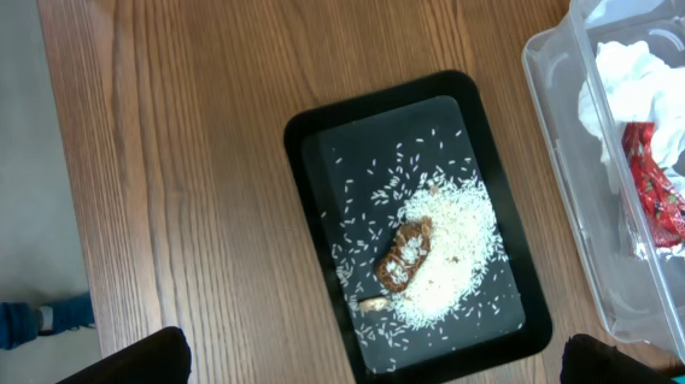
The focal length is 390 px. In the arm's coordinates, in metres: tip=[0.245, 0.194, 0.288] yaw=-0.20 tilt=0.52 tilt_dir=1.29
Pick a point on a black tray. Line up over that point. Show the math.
Black tray: at (343, 136)
Where the gripper would land: (362, 264)
Offset right in the picture ~ -0.021 m
Offset up in the picture ~ 0.128 m
Picture right, in the arm's axes = (cos(yaw), sin(yaw)) = (cos(-0.20), sin(-0.20)) = (0.980, -0.199)
Picture up, in the arm's axes = (-sin(yaw), cos(yaw)) = (0.199, 0.980)
Move = offset right * picture right + offset up * picture up = -0.021 * (0.980, -0.199) + 0.128 * (0.199, 0.980) = (0.005, 0.130) m
New position = tip + move = (0.245, 0.194) + (0.005, 0.130) = (0.250, 0.324) m
Distance to move = sqrt(0.005**2 + 0.130**2) = 0.130 m
Lined up before the move (within 0.02 m)? 0.130 >= 0.02, so no
